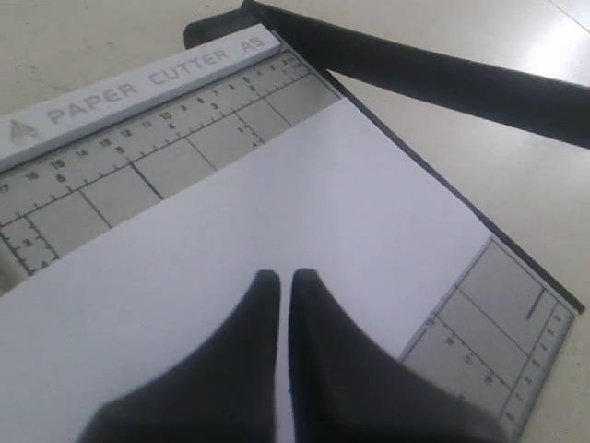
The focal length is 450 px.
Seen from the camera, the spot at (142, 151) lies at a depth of 7.9in.
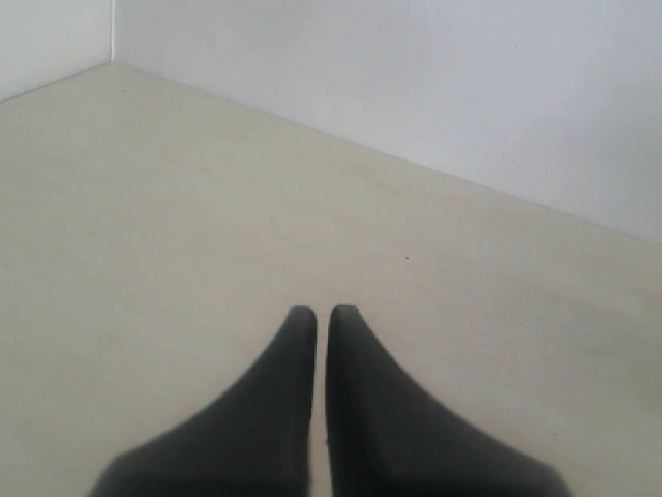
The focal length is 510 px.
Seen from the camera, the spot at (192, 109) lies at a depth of 25.9in.
